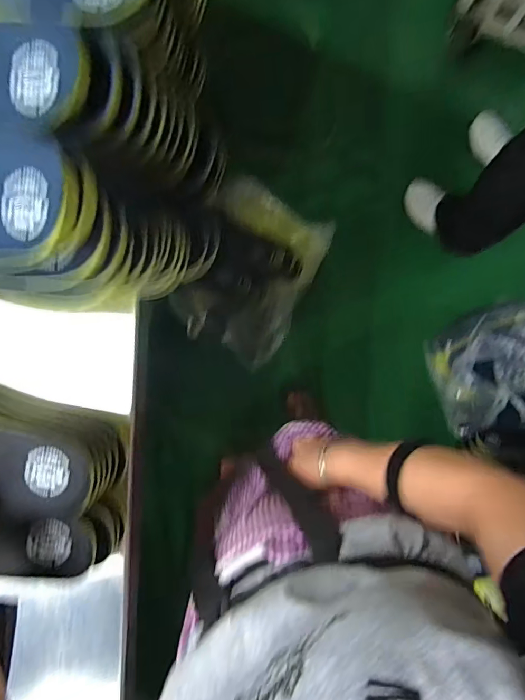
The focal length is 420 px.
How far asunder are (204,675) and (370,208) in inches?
41.76

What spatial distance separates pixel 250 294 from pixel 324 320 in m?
0.24

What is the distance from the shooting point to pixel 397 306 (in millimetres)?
1102

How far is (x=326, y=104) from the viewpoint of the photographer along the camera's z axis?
113.1 cm

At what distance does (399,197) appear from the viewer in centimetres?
108.1

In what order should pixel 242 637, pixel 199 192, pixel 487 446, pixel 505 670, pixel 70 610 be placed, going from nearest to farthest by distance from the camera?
pixel 505 670 < pixel 242 637 < pixel 199 192 < pixel 70 610 < pixel 487 446

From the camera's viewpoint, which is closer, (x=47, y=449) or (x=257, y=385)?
(x=47, y=449)

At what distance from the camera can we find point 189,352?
1.09m

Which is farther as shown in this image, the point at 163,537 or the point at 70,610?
the point at 163,537

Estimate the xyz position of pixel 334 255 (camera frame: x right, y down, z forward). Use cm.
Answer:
(20.1, -25.4, 112.5)

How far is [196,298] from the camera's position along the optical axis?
42.67 inches

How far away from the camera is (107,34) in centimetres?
27.1

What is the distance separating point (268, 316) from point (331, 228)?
0.995 ft

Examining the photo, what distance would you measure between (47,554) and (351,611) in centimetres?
31.8

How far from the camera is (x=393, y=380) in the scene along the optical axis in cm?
111.0

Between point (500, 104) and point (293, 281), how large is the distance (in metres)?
0.71

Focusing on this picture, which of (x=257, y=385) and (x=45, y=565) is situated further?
(x=257, y=385)

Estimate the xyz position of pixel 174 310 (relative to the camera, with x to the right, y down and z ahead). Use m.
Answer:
(-0.215, -0.097, 1.071)

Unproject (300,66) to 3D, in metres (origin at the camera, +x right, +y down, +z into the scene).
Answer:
(0.108, -0.753, 1.129)

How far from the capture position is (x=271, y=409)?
1119 mm

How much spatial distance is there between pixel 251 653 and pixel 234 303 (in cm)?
80.7

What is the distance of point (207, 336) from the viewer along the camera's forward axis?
3.581ft

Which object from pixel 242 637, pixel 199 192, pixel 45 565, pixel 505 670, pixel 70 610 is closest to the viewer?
pixel 505 670
